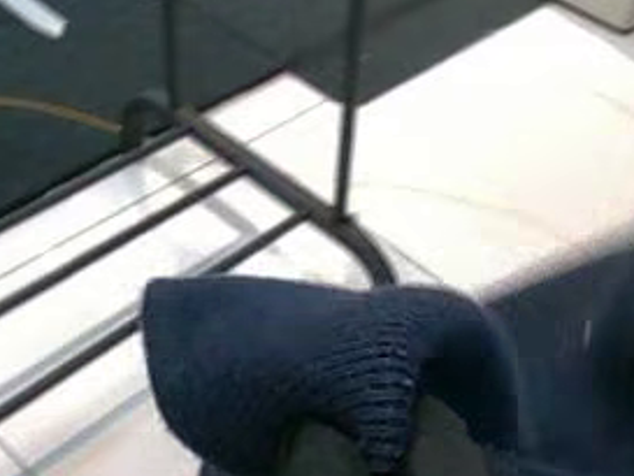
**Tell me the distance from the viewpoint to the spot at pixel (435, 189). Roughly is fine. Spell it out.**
one hundred thirty centimetres

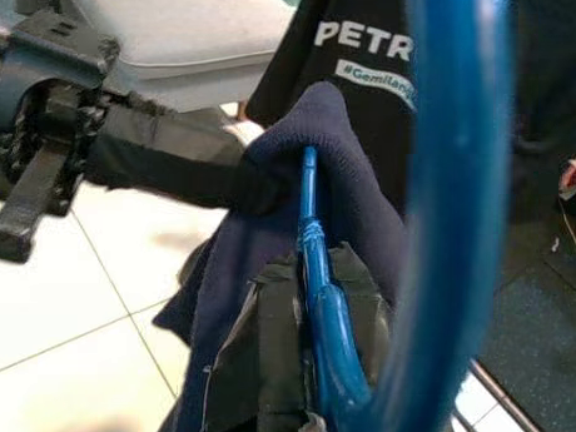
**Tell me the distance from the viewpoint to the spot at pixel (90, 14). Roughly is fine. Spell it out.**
one hundred one centimetres

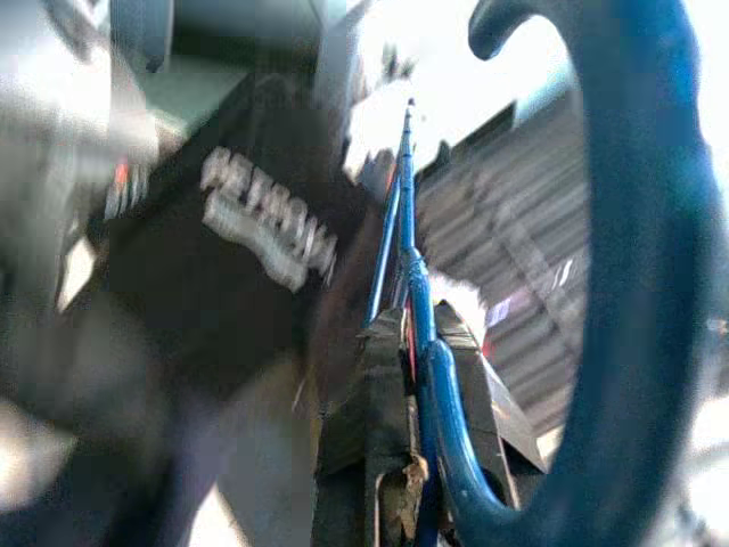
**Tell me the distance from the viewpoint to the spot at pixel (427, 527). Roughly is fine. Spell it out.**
six centimetres

